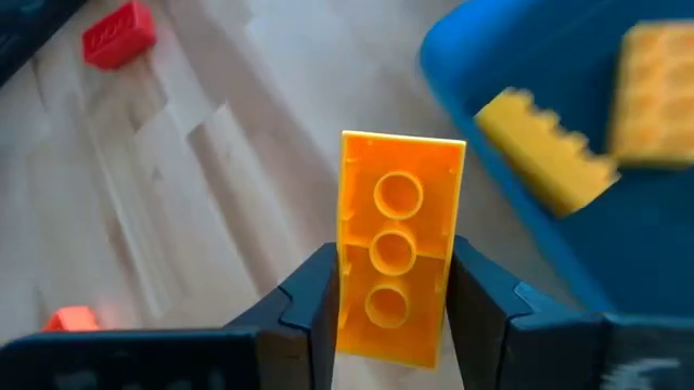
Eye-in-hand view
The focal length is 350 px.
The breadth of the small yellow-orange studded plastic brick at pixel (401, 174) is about 28 mm.
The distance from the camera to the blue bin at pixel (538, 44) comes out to 199 mm.
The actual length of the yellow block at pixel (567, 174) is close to 64 mm.
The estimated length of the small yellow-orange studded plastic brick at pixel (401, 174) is 59 mm.
